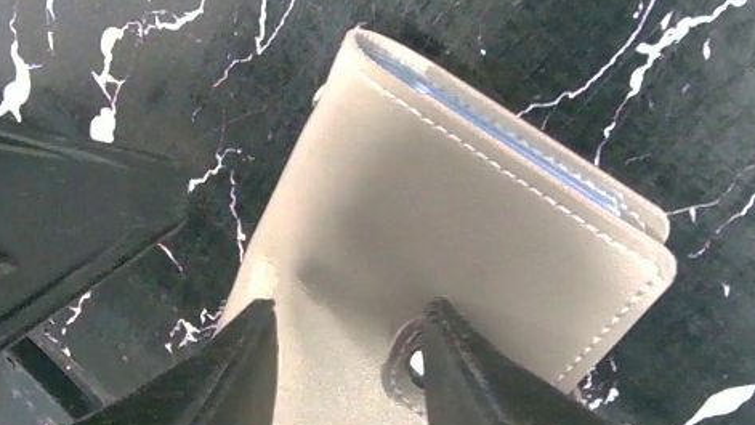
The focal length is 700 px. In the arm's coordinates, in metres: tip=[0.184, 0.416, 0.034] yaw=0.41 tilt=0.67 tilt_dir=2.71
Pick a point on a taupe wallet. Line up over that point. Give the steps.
Taupe wallet: pixel (449, 234)
Spot straight below the gripper: (352, 309)
Gap right in the picture ≈ 0.021 m
Gap up in the picture ≈ 0.021 m
Picture right, in the arm's axes = (cos(yaw), sin(yaw)) = (cos(0.41), sin(0.41)) = (0.917, 0.399)
Picture up, in the arm's axes = (-sin(yaw), cos(yaw)) = (-0.399, 0.917)
Move = gap right * picture right + gap up * picture up = 0.021 * (0.917, 0.399) + 0.021 * (-0.399, 0.917) = (0.011, 0.028) m
Goal = tip + move = (0.184, 0.416) + (0.011, 0.028) = (0.195, 0.444) m
Length of the move = sqrt(0.011^2 + 0.028^2) = 0.030 m
Lined up to begin with (within 0.02 m)? 0.030 >= 0.02, so no
